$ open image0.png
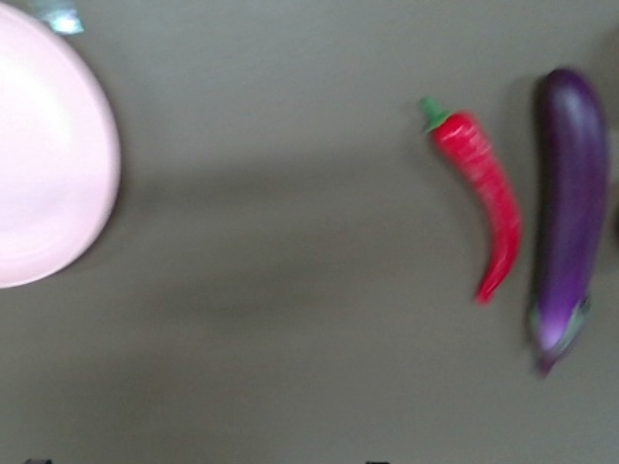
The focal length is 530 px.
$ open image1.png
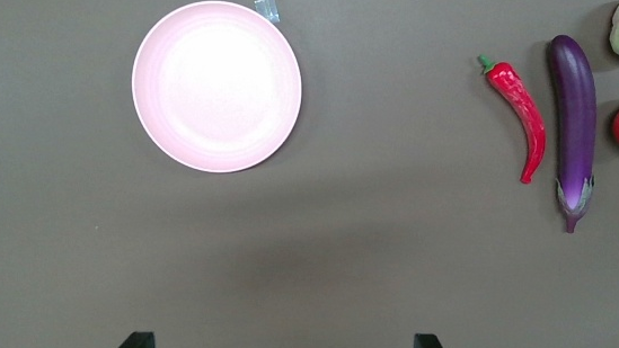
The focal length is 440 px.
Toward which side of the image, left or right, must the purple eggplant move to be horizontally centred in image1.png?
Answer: left
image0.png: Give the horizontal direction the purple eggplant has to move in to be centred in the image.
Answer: left
